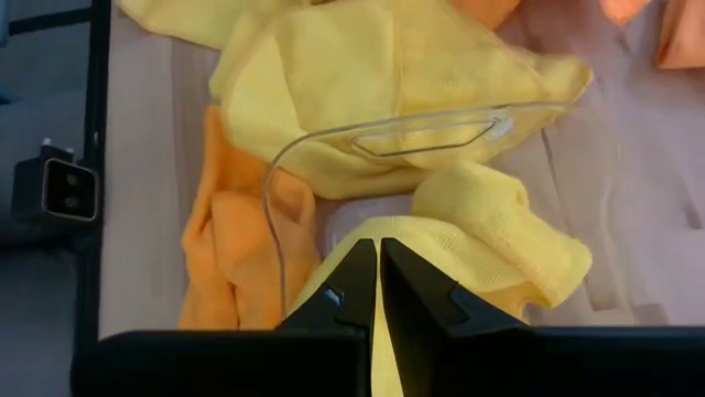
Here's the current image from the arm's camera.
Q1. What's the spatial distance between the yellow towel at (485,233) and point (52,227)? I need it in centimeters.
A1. About 30.8 cm

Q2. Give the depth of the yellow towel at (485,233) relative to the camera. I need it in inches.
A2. About 6.6 in

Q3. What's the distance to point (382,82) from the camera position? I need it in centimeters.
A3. About 26.9 cm

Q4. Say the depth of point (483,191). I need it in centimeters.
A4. About 17.6 cm

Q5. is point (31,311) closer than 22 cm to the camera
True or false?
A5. False

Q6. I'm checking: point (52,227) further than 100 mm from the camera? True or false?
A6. True

